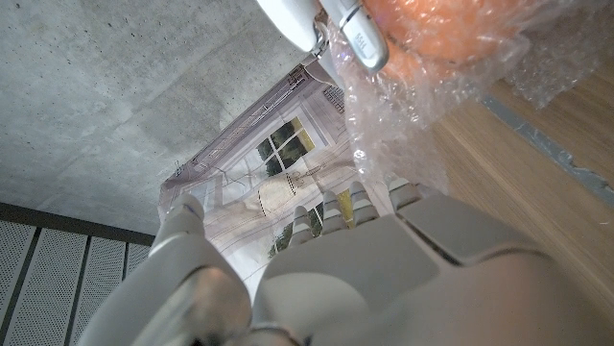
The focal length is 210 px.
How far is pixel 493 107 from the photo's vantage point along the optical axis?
23.3 cm

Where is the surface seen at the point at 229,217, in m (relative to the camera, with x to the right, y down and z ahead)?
(-0.221, 0.109, 0.649)

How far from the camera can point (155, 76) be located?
801mm

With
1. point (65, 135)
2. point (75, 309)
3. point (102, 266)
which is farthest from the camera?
point (102, 266)

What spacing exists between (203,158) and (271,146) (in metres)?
0.357

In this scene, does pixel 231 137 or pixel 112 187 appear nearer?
pixel 231 137

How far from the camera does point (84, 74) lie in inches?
28.48

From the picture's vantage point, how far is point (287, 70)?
92.2cm

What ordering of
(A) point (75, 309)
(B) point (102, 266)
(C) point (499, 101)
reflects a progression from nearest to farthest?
(C) point (499, 101) → (A) point (75, 309) → (B) point (102, 266)

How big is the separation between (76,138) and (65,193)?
352 millimetres

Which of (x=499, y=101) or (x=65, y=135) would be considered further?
(x=65, y=135)

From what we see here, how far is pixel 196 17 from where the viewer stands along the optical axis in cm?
71.8

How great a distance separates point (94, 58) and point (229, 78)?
1.396ft

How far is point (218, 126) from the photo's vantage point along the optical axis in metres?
1.037

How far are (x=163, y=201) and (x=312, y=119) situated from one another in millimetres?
654

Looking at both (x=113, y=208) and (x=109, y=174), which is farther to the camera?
(x=113, y=208)

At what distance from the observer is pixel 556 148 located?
0.629ft

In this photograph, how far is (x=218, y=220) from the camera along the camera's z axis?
2.155 feet

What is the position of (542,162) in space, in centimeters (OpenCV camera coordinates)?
(23.7, -1.4, 21.1)

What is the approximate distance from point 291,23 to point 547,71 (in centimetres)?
20.4

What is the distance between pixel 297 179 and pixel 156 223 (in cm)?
127.0

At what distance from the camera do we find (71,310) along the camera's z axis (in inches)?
38.04

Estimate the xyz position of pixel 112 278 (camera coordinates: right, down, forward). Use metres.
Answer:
(-1.041, 0.501, 1.172)
